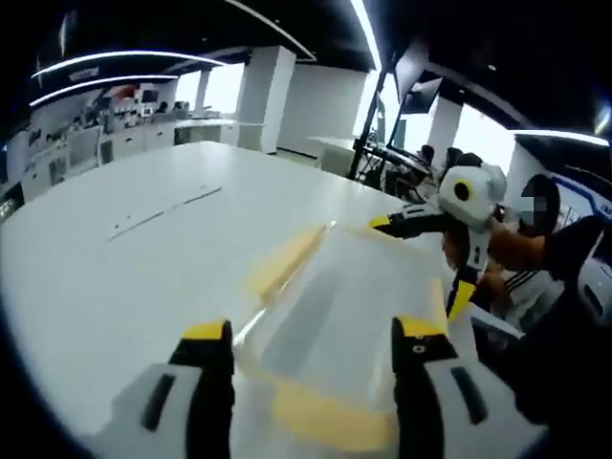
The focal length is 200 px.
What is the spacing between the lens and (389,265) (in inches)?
12.77

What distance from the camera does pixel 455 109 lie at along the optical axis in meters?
3.002

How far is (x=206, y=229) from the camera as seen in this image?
0.981 ft

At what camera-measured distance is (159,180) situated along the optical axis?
1.375ft

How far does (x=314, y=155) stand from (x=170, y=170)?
440.5cm

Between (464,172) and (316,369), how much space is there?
0.868ft

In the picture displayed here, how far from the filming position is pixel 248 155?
79.0 centimetres

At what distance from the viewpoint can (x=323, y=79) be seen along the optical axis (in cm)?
374.4

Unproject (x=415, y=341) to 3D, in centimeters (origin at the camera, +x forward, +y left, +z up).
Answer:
(7.1, -4.8, -5.1)

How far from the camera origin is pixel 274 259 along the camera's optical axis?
0.912 feet

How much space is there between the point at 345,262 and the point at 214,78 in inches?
239.89

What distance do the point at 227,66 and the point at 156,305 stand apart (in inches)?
232.20

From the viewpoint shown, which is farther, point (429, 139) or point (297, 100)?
point (297, 100)

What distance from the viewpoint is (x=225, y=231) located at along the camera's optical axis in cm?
30.6

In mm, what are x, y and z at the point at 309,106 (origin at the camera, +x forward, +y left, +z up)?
(4123, 0, 2866)

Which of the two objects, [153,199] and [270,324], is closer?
[270,324]

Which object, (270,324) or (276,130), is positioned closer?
(270,324)
